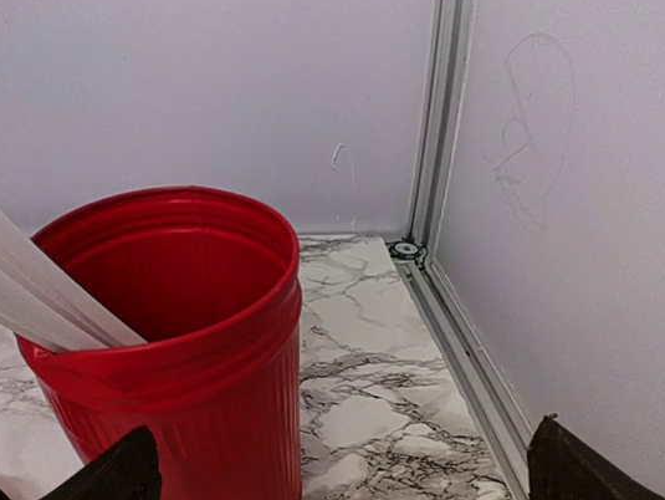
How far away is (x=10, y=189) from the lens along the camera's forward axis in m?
0.43

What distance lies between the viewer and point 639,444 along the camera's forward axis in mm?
193

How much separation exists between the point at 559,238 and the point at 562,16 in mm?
168

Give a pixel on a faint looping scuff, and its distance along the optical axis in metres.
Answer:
[531, 131], 0.315 metres

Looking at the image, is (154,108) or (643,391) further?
(154,108)

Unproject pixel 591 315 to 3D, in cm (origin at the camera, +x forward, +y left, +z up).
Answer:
(25.0, -17.3, -4.5)

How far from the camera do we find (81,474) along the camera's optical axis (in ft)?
0.23

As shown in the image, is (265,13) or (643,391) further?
(265,13)

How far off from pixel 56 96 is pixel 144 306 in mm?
357

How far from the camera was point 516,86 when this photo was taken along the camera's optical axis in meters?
0.33

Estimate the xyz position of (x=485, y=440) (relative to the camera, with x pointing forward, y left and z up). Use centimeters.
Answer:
(24.7, -9.8, -12.4)

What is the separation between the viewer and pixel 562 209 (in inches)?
11.09

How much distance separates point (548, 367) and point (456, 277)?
0.603ft

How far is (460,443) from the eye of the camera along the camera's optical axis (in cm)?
24.5

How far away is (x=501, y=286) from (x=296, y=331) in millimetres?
284

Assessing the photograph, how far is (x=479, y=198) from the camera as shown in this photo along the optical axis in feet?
1.35

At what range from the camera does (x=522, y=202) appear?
334 millimetres

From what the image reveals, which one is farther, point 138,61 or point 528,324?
point 138,61
